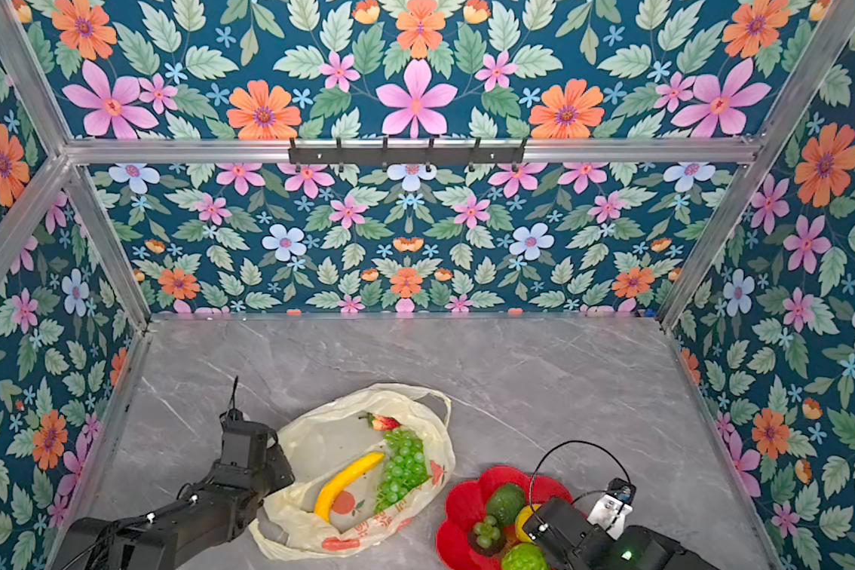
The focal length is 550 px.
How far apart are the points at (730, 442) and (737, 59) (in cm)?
67.0
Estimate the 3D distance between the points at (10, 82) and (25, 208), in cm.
19.3
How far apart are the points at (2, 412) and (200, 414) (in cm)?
32.5
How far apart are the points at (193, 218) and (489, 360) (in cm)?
66.0
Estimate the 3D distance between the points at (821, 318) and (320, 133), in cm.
85.5
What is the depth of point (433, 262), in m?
1.165
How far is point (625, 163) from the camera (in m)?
0.992
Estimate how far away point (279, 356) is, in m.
1.164
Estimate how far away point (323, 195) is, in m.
1.043
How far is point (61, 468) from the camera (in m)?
0.993
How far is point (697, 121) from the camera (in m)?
0.926
